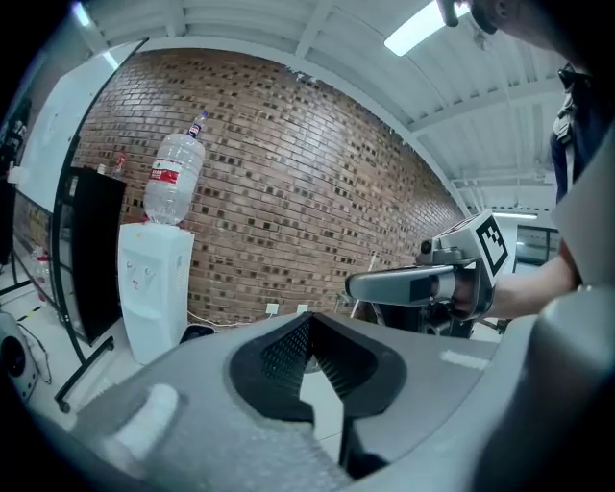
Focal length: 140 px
Give me the depth of the spot at (x=238, y=281).
94.0 cm.
Compute the depth of the spot at (x=370, y=130) in camera coordinates.
119.2 cm.
the spot at (x=400, y=273) vs the spot at (x=235, y=323), which is further away
The spot at (x=235, y=323).
What distance is the spot at (x=391, y=299) from the camera at?
10.9 cm.
